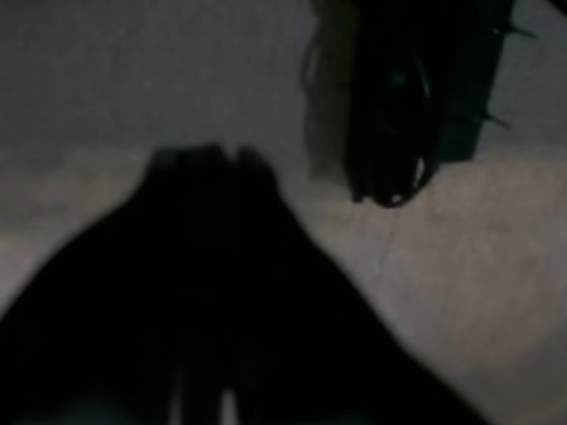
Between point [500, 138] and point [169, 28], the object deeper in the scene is point [500, 138].
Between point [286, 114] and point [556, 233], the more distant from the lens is point [556, 233].
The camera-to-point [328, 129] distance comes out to 71cm.
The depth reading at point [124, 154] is 72cm.
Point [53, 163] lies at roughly 72cm from the camera.
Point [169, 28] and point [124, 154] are 15cm apart.
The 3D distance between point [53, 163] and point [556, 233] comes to 58cm.
